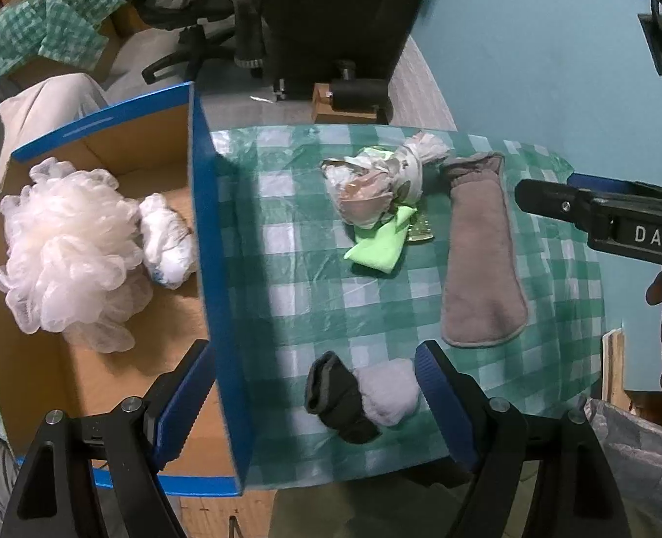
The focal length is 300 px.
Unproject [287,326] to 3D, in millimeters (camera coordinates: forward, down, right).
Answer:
(274, 54, -41)

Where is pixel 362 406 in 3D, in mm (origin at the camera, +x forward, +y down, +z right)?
(235, 116, 28)

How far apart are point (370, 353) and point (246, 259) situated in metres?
0.150

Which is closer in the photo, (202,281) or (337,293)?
(202,281)

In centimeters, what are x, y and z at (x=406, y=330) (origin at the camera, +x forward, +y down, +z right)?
(29.0, 6.2, 7.6)

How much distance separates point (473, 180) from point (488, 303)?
0.127m

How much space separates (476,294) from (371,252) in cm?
11.8

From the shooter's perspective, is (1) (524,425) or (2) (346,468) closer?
(1) (524,425)

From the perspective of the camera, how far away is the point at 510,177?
13.64 inches

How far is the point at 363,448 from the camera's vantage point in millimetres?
258

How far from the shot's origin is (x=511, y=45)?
41.4cm

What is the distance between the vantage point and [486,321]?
280mm

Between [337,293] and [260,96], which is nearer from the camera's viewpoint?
[337,293]

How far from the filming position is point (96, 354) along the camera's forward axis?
234mm

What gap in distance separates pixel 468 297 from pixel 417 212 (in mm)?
103

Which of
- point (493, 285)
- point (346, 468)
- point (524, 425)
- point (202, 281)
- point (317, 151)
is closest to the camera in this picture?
point (524, 425)

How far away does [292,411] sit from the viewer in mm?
258

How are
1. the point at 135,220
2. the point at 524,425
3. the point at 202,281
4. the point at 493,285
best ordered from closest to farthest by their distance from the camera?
the point at 524,425
the point at 202,281
the point at 135,220
the point at 493,285

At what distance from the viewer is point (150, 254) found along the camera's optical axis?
22.6cm

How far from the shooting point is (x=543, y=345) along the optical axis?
309mm

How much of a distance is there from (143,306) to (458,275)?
307 millimetres

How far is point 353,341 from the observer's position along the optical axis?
0.920 ft

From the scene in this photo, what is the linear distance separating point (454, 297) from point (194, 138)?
10.80 inches
